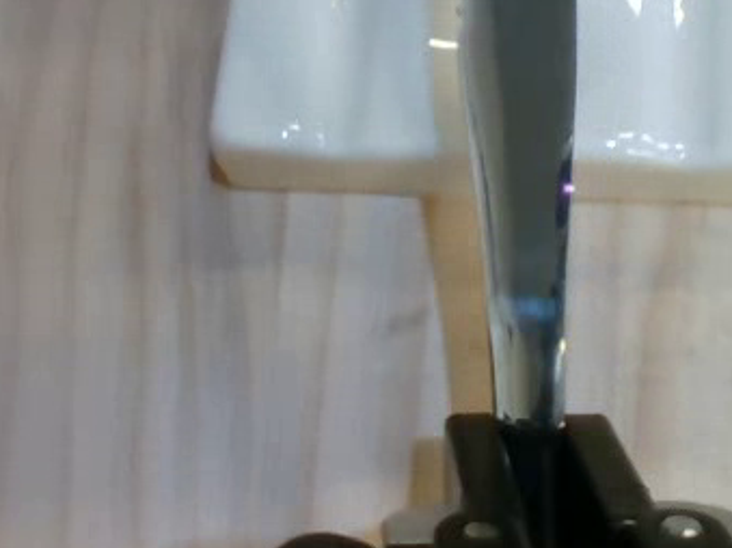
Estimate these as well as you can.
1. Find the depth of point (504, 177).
Approximately 168 mm.
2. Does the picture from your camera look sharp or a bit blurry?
It looks a bit blurry, with soft edges and little fine detail.
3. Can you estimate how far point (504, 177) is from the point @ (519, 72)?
About 14 mm apart.
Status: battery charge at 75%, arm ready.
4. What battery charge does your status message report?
The battery charge is reported as 75%.
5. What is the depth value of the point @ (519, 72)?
About 163 mm.
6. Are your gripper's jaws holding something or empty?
They appear to be holding a shiny metal object.
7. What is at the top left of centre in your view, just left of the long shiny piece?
It is part of a glossy white object with a rounded corner, possibly a dish or tray.
